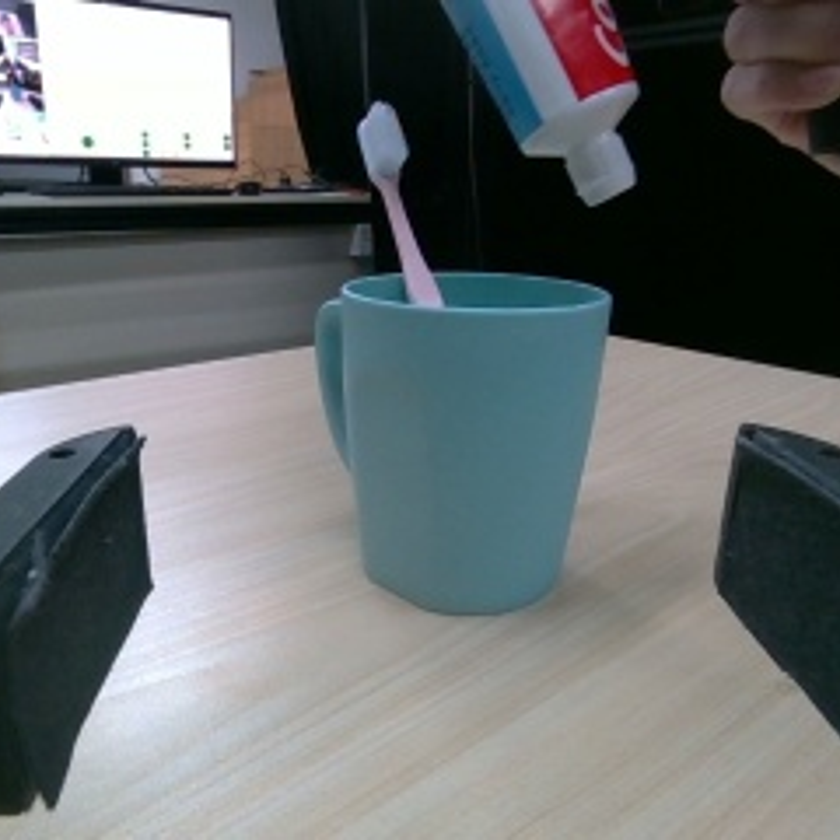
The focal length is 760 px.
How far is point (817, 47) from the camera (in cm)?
21.4
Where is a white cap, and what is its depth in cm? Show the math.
Position in the image: (600, 169)
Edges: (587, 143), (615, 199)
Size in the image = √((615 - 587)² + (199 - 143)²) = 63 px
Physical size ≈ 1.9 cm
Distance = focal length · physical size / size in the image = 760 · 1.9 / 63 = 22.9 cm
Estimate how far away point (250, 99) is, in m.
2.205
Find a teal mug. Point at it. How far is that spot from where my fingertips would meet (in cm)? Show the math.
Where the fingertips would meet: at (421, 470), depth ≈ 11.4 cm
Teal mug: at (467, 435), depth ≈ 22.2 cm
Ahead = object depth - fingertip depth = 22.2 - 11.4 = 10.8 cm
Right of the fingertips ≈ 2.2 cm
Down from the fingertips ≈ -0.3 cm
Total distance = √(ahead² + right² + down²) = √(10.8² + 2.2² + (-0.3)²) = 11.0 cm
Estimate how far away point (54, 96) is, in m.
1.611
